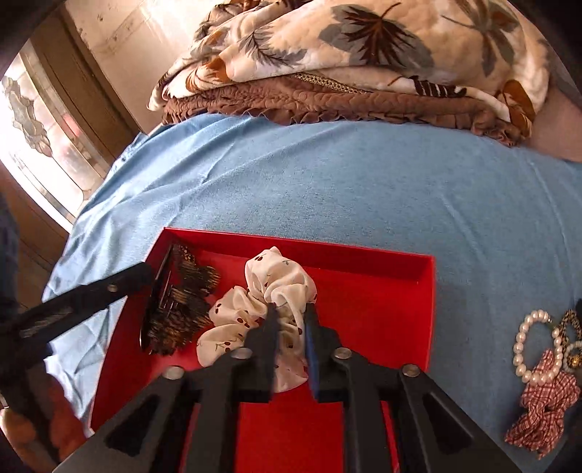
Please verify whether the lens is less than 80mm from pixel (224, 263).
no
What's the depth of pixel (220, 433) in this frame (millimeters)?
The camera is 41mm from pixel (220, 433).
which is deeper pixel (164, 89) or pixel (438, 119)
Pixel (164, 89), it's more distant.
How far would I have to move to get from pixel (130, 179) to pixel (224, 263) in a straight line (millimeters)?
397mm or so.
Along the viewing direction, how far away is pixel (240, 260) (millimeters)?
Looks like 192mm.
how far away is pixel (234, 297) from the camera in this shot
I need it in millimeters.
I'd estimate 141mm.
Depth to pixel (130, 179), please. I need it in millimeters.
It's 395mm away.
